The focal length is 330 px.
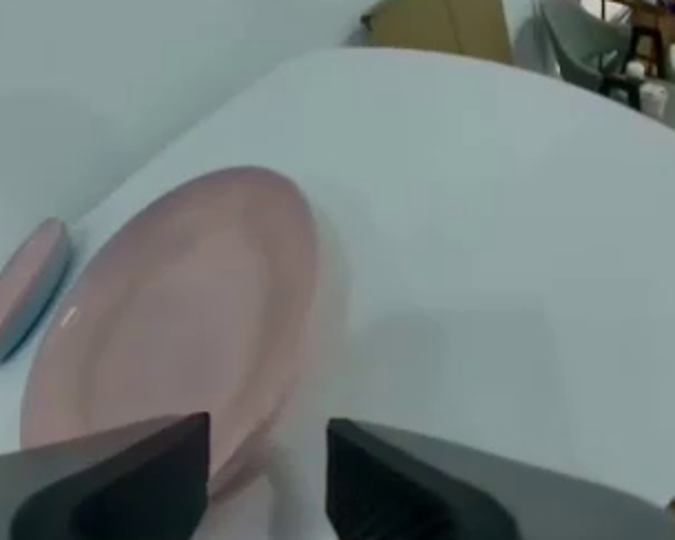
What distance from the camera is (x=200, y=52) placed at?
510 millimetres

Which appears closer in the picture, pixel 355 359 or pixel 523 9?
pixel 355 359

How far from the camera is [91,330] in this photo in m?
0.232

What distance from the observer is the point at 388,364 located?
6.37 inches

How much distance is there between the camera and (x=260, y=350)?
0.165 metres

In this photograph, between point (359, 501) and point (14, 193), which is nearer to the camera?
point (359, 501)

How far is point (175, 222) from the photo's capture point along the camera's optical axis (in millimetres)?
253

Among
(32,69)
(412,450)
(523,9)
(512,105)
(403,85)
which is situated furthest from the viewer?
(523,9)

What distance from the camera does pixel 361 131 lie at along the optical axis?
0.918 ft

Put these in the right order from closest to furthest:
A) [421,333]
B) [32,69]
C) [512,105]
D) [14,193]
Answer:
[421,333] < [512,105] < [32,69] < [14,193]

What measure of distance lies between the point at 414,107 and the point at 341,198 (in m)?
0.112

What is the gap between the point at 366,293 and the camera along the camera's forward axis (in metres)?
0.190

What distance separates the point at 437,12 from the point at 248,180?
0.851 meters

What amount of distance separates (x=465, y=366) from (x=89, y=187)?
0.671 m

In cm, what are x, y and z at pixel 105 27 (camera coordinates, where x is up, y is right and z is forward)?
(41.3, -37.5, 39.2)

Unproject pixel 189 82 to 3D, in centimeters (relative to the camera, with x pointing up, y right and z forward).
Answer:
(35.4, -26.8, 52.9)

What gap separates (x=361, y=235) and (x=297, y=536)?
16.8 cm

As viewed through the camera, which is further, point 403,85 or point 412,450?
point 403,85

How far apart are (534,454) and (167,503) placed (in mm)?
130

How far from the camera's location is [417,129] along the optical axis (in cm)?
25.4

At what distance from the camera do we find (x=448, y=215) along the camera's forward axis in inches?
7.87

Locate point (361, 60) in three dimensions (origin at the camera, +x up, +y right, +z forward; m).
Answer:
(0.257, 0.038, 0.374)

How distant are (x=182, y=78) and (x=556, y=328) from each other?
657mm
